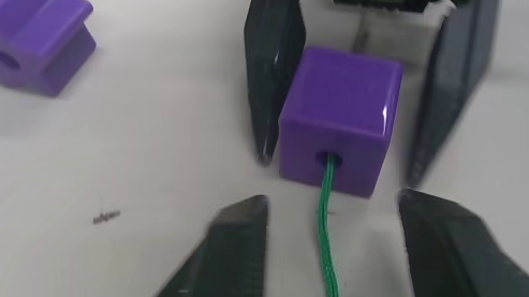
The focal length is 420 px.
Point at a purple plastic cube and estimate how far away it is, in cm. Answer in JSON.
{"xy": [340, 105], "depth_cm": 10.7}
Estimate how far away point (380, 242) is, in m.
0.115
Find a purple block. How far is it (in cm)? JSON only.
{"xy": [30, 34], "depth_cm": 13.1}
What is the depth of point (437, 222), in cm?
7.8
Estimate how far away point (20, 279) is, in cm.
10.7
